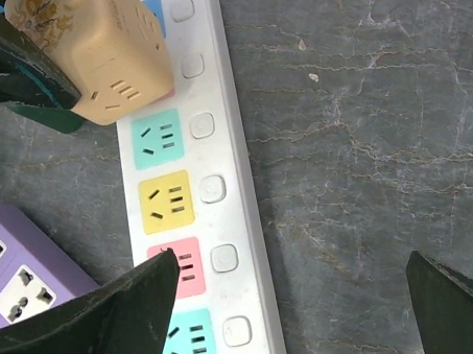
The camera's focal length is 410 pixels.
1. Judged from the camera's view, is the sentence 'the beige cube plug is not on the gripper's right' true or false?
true
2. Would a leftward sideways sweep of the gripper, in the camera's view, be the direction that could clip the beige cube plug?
yes
